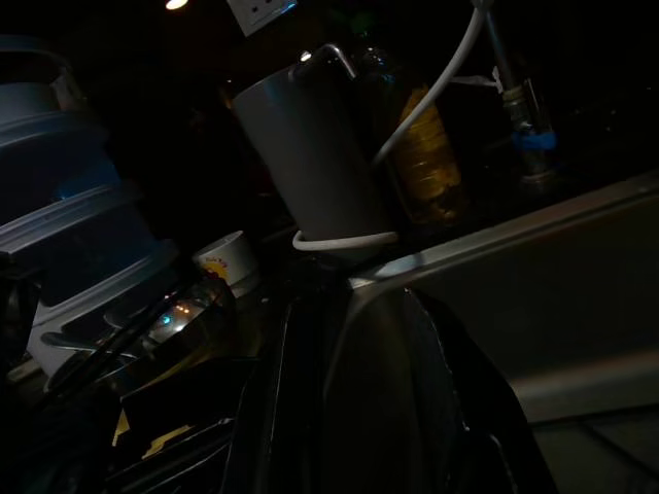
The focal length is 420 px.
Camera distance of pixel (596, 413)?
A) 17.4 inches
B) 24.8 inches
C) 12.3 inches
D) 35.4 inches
A
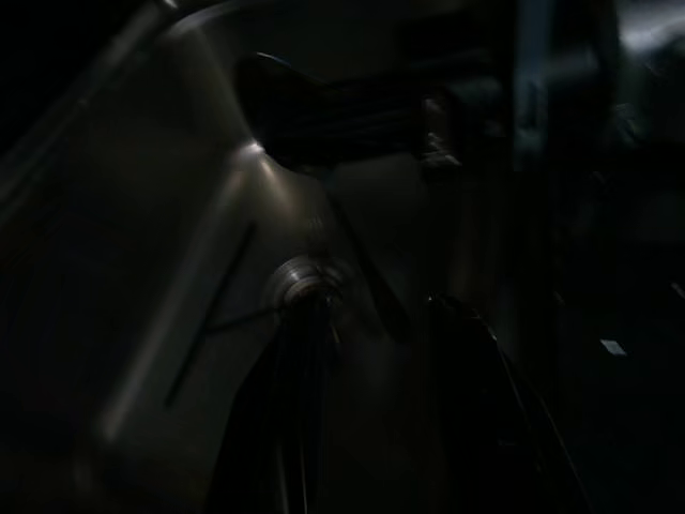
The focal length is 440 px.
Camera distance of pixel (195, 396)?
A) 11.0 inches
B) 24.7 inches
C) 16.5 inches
C
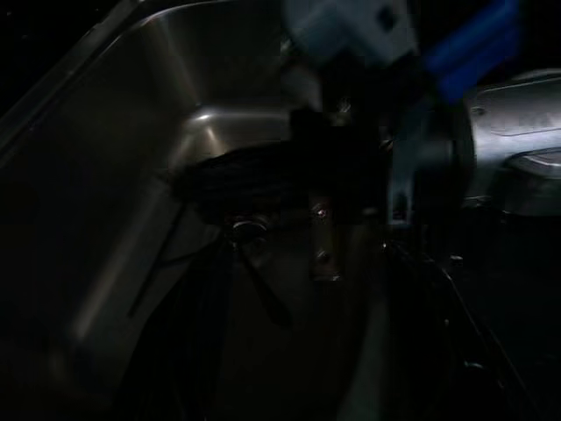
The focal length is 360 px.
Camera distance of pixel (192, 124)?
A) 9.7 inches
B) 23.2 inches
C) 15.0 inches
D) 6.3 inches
B
